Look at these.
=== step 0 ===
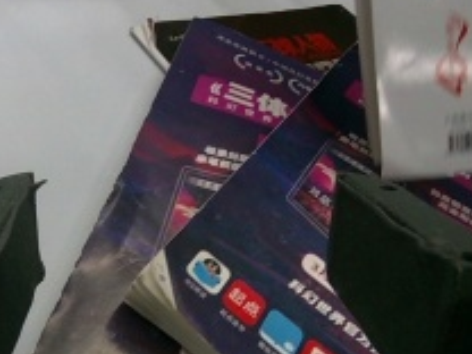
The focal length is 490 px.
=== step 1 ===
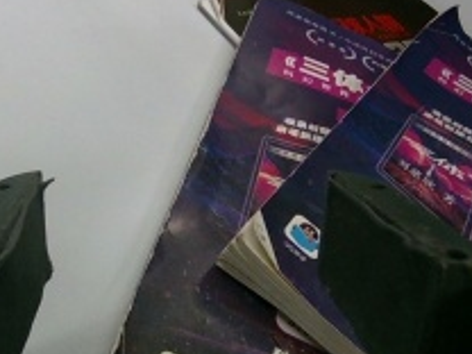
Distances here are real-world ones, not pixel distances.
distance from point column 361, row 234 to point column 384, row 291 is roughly 1.1 cm
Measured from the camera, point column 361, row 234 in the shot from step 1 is 9.3 cm away.
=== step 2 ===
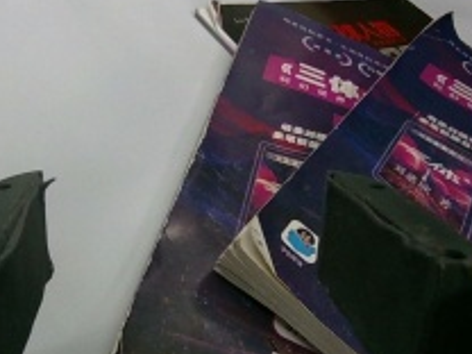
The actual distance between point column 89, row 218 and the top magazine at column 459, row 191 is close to 15.2 cm.
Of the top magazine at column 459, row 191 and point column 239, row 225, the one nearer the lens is point column 239, row 225.
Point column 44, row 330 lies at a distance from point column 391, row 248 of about 9.6 cm.
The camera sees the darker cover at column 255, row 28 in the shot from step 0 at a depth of 33.6 cm.
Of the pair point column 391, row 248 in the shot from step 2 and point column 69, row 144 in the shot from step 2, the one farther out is point column 69, row 144 in the shot from step 2.
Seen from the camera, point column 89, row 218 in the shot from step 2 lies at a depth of 16.2 cm.
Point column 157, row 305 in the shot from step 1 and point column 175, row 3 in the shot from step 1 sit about 19.3 cm from each other.
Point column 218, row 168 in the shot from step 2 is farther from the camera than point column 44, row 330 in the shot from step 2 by 5.9 cm.
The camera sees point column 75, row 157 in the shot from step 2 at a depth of 17.7 cm.
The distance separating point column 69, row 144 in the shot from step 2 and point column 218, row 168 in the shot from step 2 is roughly 5.8 cm.
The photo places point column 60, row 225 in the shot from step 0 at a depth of 17.8 cm.
